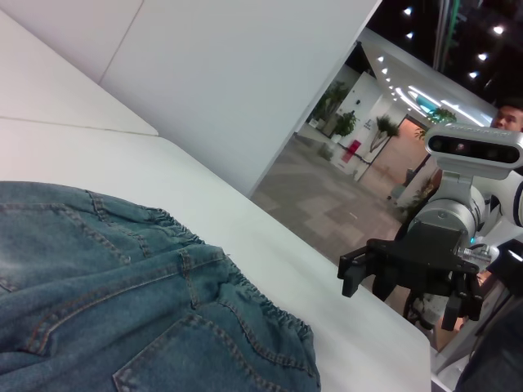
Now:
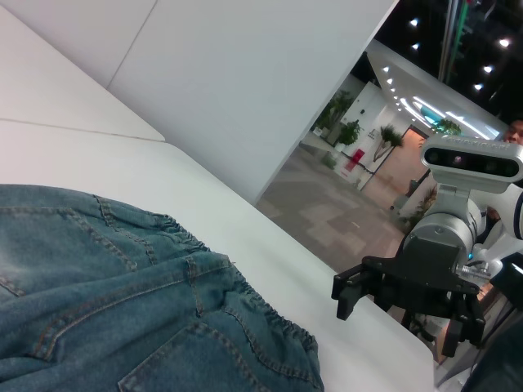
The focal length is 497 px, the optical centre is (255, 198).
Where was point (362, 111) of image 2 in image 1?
[358, 102]
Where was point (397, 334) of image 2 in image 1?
[395, 322]
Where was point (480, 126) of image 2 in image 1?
[475, 114]
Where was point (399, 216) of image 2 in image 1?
[396, 205]
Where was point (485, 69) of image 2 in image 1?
[479, 56]
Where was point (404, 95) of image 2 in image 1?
[399, 85]
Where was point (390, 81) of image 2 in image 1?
[385, 71]
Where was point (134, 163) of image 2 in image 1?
[127, 158]
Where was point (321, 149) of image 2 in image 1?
[317, 140]
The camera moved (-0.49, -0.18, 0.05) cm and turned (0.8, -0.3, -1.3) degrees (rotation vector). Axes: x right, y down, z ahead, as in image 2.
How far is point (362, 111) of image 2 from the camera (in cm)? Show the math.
Same point in image 1: (358, 102)
Lens distortion: small
Corrected for the turn = (358, 102) rotated by (-0.8, 0.3, 1.3) degrees = (363, 111)
Disparity in x = 363 - 362 = 1 px, too small to triangulate
Depth ~ 545.0 cm
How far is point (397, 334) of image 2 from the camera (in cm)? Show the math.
Same point in image 1: (395, 322)
Lens distortion: small
Corrected for the turn = (395, 322) rotated by (-0.8, 0.3, 1.3) degrees = (395, 333)
Disparity in x = 395 - 397 = -2 px, too small to triangulate
Depth ~ 75.0 cm
